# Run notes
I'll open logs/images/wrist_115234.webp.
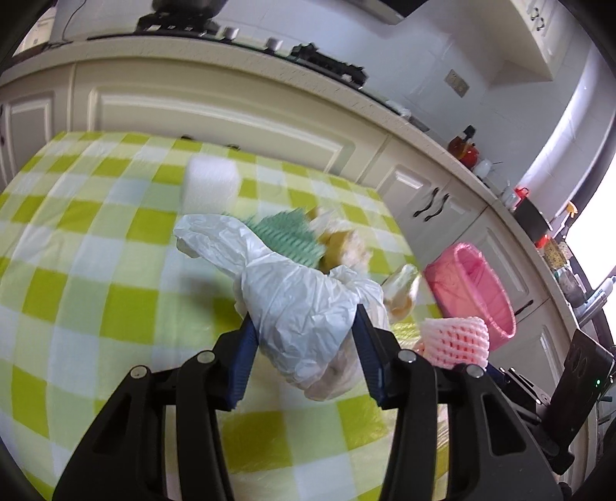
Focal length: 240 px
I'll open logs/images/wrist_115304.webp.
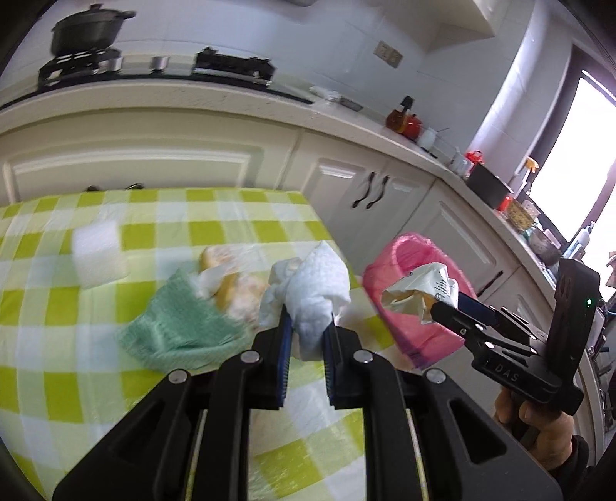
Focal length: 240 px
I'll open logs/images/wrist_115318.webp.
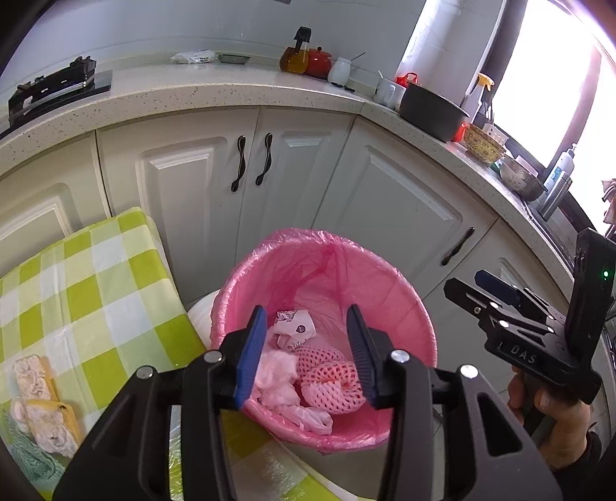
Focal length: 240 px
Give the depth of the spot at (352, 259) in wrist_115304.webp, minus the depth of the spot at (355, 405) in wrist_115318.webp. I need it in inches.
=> 27.9
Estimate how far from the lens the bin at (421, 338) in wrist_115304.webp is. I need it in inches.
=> 12.6
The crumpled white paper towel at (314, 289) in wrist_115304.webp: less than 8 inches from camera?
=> yes
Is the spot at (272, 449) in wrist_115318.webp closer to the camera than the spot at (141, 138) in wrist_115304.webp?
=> yes
